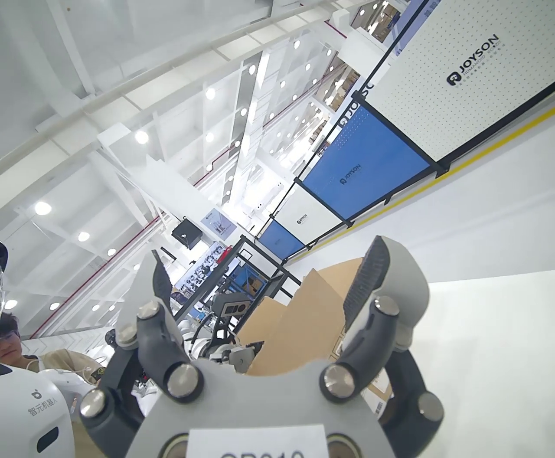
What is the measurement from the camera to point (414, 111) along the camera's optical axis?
6.085 ft

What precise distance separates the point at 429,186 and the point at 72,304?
6.706 metres

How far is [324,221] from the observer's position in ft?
12.268

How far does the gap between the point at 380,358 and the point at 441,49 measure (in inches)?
93.74

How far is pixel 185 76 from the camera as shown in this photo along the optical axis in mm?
2666

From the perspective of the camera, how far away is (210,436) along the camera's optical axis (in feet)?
0.152

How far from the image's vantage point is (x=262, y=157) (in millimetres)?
5478

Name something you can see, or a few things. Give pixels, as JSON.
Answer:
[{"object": "box", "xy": [299, 321]}]

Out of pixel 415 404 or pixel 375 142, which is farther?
pixel 375 142

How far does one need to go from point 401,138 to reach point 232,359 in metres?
2.551

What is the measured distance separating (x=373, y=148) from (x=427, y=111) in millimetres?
644

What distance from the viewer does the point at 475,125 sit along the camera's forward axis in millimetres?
1660

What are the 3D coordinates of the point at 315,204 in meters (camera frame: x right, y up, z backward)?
(0.759, 0.411, -3.553)

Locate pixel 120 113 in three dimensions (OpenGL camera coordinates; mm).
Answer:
(-1784, 1384, -2361)

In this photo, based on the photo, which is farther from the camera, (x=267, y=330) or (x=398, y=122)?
(x=398, y=122)

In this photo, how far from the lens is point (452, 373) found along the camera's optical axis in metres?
0.317

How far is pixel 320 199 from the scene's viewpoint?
346.5 centimetres

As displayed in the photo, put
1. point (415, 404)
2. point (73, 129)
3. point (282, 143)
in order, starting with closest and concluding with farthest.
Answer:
point (415, 404), point (73, 129), point (282, 143)
